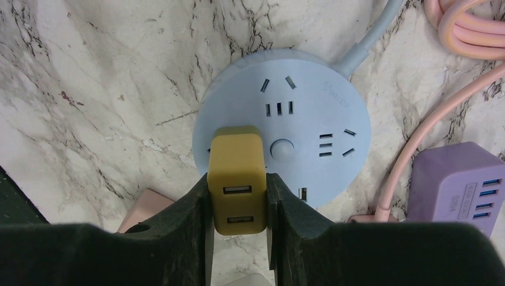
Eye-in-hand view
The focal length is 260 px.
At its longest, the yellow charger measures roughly 0.053 m.
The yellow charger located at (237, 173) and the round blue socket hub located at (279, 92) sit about 0.049 m from each other.
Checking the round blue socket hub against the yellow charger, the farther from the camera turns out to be the round blue socket hub.
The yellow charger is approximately 0.025 m in width.
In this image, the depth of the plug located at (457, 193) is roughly 0.178 m.
